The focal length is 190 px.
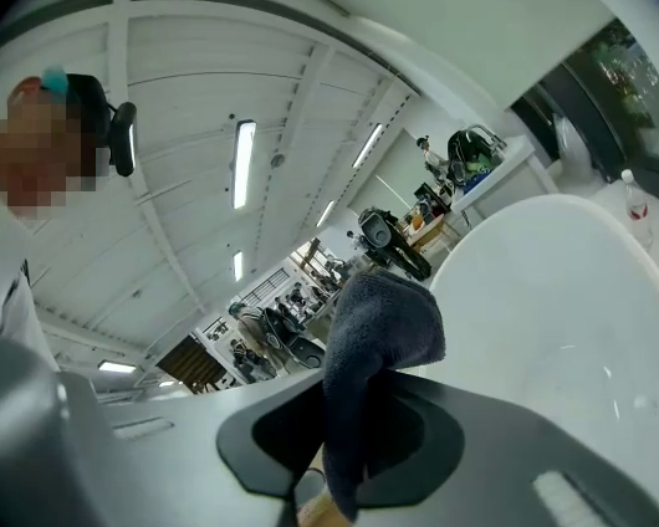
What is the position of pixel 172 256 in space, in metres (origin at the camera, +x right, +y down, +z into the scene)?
(-2.119, -0.118, 2.171)

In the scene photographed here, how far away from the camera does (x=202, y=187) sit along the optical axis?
79.71 inches

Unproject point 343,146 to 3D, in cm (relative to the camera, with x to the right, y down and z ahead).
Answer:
(27.7, -259.6, 380.8)

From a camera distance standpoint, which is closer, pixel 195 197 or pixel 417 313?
pixel 417 313

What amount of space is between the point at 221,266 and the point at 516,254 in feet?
14.778

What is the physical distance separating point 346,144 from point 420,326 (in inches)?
179.29

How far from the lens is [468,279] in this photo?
2.222ft

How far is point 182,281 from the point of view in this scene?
2.793 metres

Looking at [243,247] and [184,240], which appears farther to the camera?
[243,247]

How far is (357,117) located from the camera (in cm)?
317.4

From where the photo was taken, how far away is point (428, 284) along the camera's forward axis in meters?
2.285

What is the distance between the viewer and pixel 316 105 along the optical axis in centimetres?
228.0

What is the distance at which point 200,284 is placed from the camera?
11.736 ft

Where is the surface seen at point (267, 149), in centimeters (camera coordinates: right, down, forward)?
(-87.6, -159.1, 240.1)

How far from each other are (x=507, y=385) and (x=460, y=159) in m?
1.330

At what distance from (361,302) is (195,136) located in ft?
7.536

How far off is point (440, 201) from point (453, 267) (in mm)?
4495

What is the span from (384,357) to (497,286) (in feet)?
2.738

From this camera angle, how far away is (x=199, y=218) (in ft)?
7.738

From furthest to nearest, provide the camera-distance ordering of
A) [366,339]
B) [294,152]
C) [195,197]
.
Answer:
[294,152] > [195,197] > [366,339]

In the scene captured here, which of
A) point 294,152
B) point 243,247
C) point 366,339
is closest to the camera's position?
point 366,339

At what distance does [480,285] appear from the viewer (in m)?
0.642

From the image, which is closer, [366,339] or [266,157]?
[366,339]
